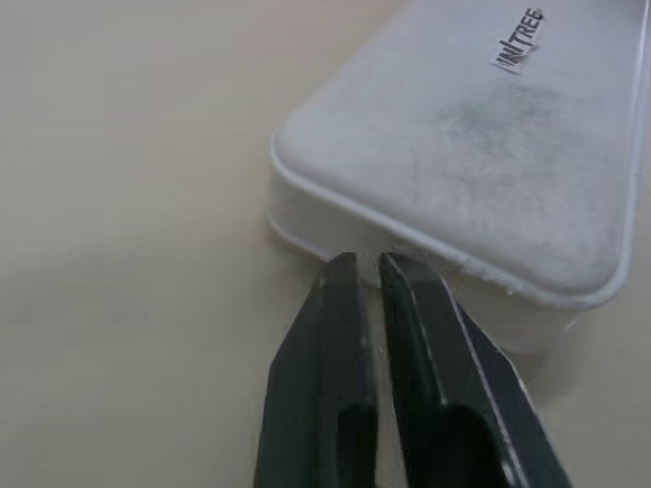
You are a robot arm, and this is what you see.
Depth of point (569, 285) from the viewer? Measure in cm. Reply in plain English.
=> Roughly 8.7 cm from the viewpoint.
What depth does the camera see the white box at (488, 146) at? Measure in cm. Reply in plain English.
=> The white box at (488, 146) sits about 10.9 cm away.
